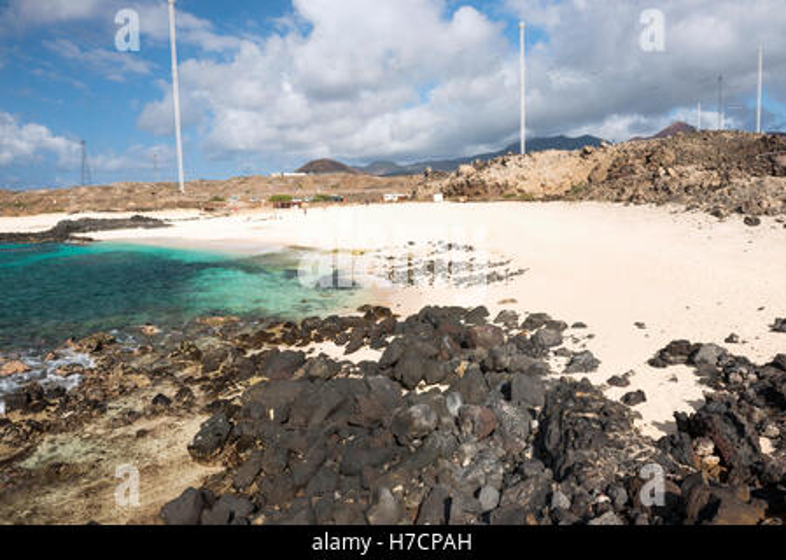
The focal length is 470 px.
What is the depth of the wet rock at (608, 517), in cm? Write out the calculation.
Endpoints: (588, 522), (623, 521)
Real size ~ 36.4 cm
Size in the image = sqrt((623 - 588)**2 + (522 - 521)**2) = 35 px
Depth = focal length * real size / size in the image = 470 * 36.4 / 35 = 488.8 cm
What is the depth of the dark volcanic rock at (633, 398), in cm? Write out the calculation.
Endpoints: (621, 401), (646, 394)
Real size ~ 39.7 cm
Size in the image = sqrt((646 - 621)**2 + (401 - 394)**2) = 26 px
Depth = focal length * real size / size in the image = 470 * 39.7 / 26 = 717.7 cm
